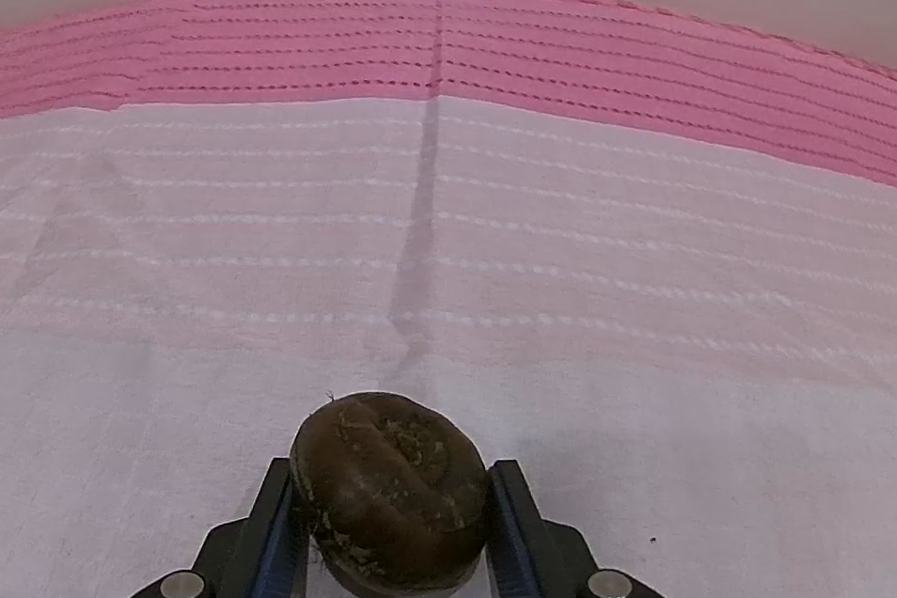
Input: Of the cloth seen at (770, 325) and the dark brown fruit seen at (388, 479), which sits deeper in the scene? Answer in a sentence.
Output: Of the cloth seen at (770, 325) and the dark brown fruit seen at (388, 479), the more remote from the camera is the cloth.
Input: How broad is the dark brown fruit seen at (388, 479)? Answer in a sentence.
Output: The dark brown fruit seen at (388, 479) is roughly 0.035 metres across.
